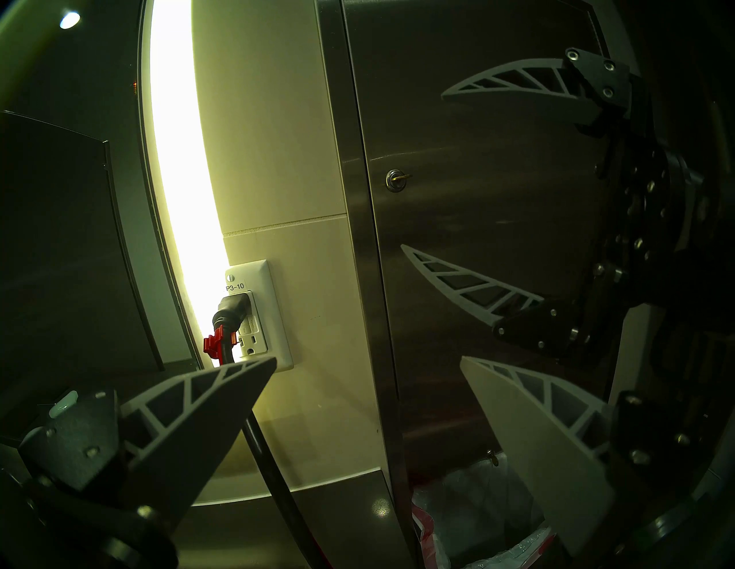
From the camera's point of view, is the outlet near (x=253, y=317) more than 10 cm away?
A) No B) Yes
B) Yes
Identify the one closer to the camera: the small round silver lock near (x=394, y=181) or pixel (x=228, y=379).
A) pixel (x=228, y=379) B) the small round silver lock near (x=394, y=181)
A) pixel (x=228, y=379)
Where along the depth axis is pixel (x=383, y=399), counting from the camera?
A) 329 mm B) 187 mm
A) 329 mm
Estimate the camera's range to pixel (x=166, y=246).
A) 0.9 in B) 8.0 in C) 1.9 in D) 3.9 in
B) 8.0 in
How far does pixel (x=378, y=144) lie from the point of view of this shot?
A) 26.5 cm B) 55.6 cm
A) 26.5 cm
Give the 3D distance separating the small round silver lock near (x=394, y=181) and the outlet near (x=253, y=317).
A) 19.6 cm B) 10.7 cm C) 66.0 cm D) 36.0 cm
A) 19.6 cm
